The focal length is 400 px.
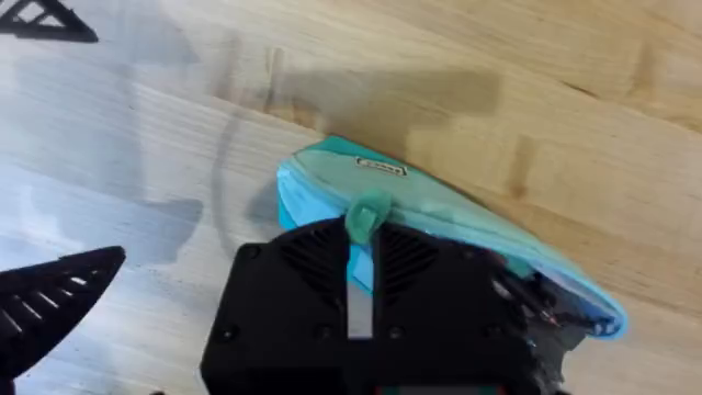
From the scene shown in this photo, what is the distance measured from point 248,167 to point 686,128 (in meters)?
0.33

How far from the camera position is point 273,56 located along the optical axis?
0.28m

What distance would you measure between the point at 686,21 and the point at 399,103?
21.5 centimetres

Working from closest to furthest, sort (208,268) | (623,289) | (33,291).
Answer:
(33,291), (208,268), (623,289)

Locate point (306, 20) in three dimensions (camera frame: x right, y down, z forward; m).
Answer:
(-0.034, -0.117, 0.275)

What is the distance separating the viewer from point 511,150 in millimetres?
298

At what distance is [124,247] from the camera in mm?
295

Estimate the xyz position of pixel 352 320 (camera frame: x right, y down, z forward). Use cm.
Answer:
(-0.2, 10.1, 31.4)

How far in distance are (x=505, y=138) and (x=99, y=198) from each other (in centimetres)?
29.7

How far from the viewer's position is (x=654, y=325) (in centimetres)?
33.1

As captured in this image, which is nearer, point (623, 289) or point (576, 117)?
point (576, 117)

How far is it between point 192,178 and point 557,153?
27.0cm

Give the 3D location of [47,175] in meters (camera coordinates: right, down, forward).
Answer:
(-0.217, -0.012, 0.283)

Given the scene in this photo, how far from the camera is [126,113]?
27.9 cm

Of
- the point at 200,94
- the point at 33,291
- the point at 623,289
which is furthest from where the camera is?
the point at 623,289

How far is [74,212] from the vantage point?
28.8 cm

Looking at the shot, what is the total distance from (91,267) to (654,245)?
0.38 metres

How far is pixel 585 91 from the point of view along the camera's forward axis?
0.29 metres

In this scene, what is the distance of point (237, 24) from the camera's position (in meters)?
0.27

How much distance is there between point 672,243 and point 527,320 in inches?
5.64

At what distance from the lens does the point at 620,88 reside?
11.61 inches

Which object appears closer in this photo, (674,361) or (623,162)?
(623,162)
